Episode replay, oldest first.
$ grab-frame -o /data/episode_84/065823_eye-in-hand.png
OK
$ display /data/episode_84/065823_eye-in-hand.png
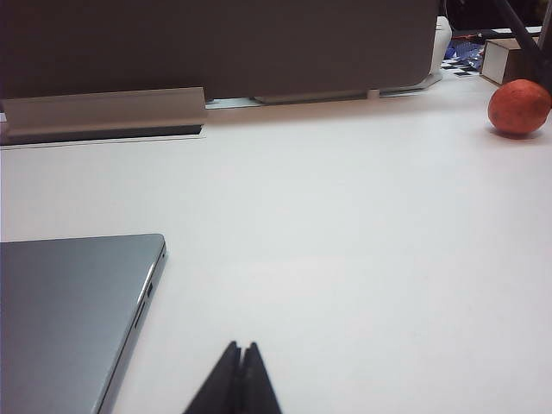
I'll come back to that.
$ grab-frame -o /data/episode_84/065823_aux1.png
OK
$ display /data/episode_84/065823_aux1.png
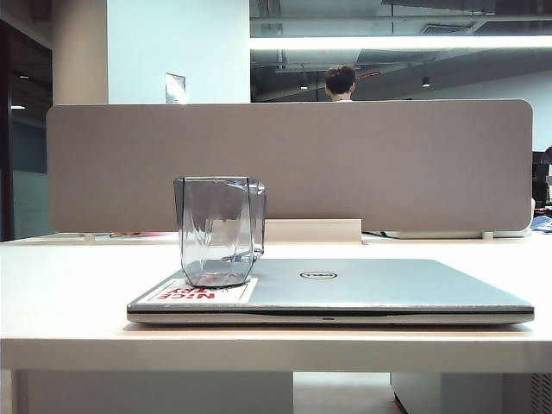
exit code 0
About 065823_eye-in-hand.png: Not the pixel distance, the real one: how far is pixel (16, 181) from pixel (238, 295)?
about 403mm
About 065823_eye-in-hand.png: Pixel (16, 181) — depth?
about 536mm
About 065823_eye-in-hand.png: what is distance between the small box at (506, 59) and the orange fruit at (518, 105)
about 262mm
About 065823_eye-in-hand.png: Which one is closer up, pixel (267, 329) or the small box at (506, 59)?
pixel (267, 329)
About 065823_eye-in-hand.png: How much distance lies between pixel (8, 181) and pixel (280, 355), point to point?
about 480mm
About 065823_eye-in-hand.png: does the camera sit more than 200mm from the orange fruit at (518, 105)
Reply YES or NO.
YES
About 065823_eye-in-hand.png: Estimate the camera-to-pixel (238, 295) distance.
about 322mm
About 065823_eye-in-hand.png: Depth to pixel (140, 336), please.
about 292mm
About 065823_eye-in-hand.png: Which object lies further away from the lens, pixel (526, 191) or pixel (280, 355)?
pixel (526, 191)
